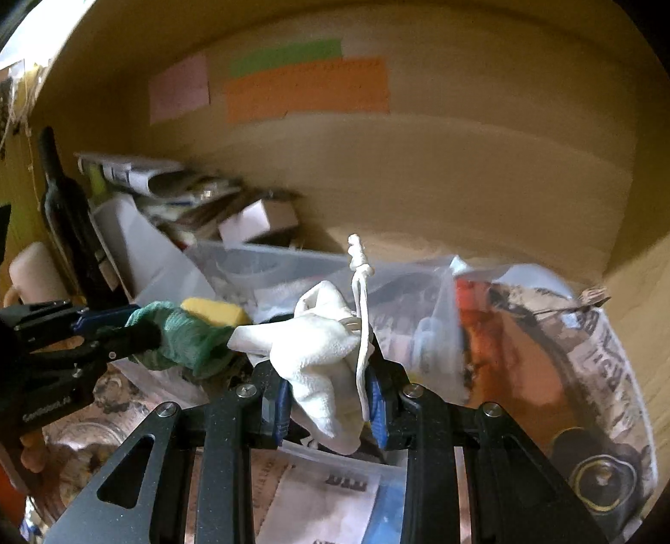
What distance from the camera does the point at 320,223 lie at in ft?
1.097

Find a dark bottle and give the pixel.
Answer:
(64, 199)

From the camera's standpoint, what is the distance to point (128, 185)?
0.756ft

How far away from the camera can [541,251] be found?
0.805ft

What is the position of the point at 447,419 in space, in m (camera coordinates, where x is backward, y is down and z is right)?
(-0.062, 0.042, 0.032)

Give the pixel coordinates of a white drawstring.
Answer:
[360, 302]

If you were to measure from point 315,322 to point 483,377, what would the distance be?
0.190 m

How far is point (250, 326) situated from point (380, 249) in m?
0.226

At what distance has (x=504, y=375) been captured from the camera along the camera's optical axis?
19.4 centimetres

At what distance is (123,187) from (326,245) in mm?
283

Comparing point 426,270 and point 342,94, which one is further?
point 342,94

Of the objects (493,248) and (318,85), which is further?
(493,248)

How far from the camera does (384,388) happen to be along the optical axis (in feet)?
0.267

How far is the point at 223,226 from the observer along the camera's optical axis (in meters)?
0.290

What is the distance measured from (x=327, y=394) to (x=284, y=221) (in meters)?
0.249

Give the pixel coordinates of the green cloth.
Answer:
[188,336]

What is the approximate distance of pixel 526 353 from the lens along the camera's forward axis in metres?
0.210

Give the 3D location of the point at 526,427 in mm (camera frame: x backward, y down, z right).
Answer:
(-147, 127, 160)

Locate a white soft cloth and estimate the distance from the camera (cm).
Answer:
[325, 357], 8.5 cm

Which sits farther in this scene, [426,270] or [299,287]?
[299,287]

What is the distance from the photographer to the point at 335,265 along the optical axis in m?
0.231
